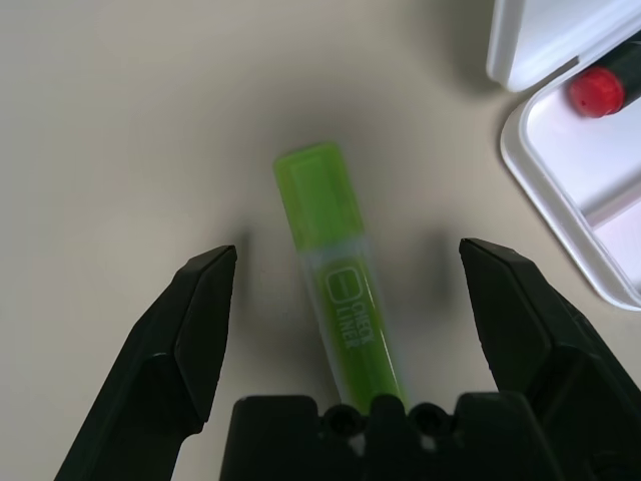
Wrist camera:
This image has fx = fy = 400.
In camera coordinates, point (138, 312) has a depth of 14.8 centimetres.
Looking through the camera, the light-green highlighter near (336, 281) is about 13.2 centimetres away.
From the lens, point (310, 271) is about 13.4 centimetres away.
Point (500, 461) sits 5.3 centimetres from the camera.
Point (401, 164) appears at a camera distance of 14.4 centimetres.
